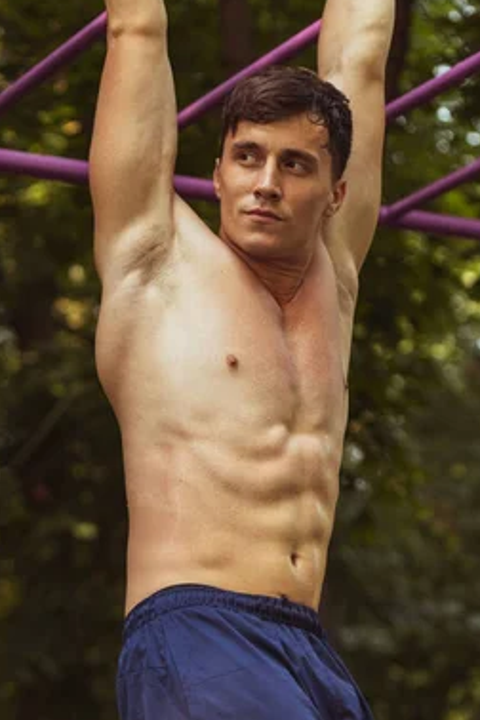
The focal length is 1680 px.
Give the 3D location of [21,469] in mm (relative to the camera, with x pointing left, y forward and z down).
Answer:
(1261, 9760, 633)

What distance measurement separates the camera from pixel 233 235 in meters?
2.49

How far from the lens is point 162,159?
96.2 inches

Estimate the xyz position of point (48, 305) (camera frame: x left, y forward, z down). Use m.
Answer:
(1.17, 10.30, -0.33)

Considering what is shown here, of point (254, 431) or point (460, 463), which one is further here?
point (460, 463)

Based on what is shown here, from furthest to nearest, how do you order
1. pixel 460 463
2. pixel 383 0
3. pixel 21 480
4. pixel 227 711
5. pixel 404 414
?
pixel 460 463 → pixel 21 480 → pixel 404 414 → pixel 383 0 → pixel 227 711

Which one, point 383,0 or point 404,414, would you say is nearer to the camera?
point 383,0

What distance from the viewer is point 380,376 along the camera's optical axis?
7.17 m

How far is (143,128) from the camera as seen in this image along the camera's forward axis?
95.2 inches

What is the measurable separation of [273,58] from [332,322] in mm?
1500

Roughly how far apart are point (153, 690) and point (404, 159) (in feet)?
16.5

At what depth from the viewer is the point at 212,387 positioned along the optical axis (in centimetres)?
236

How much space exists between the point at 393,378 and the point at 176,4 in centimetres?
207

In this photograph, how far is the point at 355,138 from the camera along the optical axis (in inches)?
109

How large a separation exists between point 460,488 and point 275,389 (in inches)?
368

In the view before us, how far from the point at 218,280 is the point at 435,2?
6.12 meters

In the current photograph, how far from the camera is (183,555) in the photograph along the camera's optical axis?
2.30m

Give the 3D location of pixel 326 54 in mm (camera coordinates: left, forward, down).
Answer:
(-148, 2855, -521)

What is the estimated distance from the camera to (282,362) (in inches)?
96.3

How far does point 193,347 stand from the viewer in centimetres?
239

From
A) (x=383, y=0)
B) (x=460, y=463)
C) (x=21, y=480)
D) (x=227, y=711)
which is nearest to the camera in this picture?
(x=227, y=711)

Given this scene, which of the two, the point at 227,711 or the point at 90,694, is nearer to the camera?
the point at 227,711

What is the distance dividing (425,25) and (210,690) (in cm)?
651
